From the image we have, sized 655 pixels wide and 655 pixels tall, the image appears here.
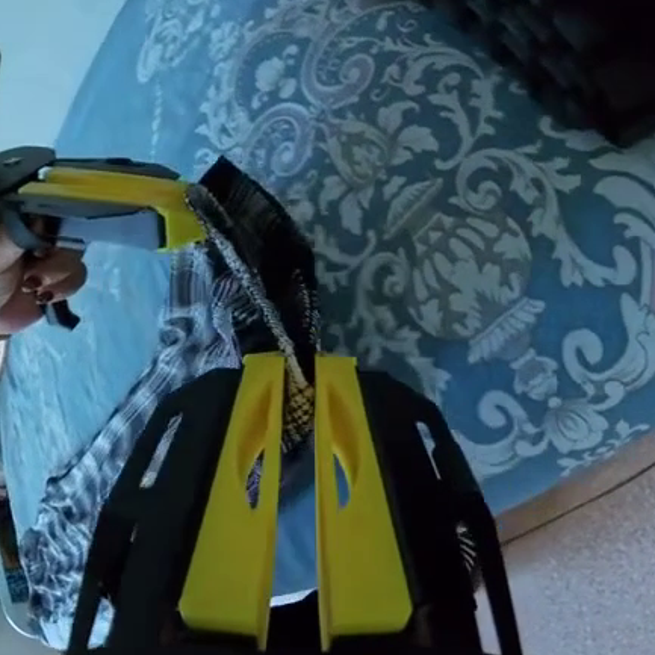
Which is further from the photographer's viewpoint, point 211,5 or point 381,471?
point 211,5

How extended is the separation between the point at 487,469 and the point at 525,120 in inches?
6.89

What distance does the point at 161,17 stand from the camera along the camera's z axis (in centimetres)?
50.4

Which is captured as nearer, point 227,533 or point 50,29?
point 227,533

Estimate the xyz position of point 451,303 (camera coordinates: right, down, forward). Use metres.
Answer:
(0.063, -0.013, 0.210)

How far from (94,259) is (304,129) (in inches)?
16.54

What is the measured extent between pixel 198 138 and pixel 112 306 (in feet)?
0.805

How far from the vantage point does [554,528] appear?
62.0cm

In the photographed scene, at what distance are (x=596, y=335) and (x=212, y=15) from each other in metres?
0.491

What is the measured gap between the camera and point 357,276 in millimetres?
250

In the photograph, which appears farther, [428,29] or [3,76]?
[3,76]

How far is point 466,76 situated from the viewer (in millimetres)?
211

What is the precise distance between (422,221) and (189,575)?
20.6 cm

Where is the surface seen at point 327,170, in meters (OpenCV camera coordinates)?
(0.001, -0.104, 0.273)

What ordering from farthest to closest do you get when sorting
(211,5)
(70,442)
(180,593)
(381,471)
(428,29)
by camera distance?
(70,442), (211,5), (428,29), (381,471), (180,593)

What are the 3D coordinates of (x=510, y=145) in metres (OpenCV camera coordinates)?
(0.092, -0.091, 0.194)

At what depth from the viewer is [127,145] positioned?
0.509 m

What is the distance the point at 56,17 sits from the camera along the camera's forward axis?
0.597 metres

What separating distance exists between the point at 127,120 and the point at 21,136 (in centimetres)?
47.4

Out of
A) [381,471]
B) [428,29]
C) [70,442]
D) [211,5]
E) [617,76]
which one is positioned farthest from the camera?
[70,442]

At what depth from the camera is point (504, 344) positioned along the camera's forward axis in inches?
7.51

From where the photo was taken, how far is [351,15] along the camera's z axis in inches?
10.56

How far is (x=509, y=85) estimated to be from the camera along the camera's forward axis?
7.69 inches
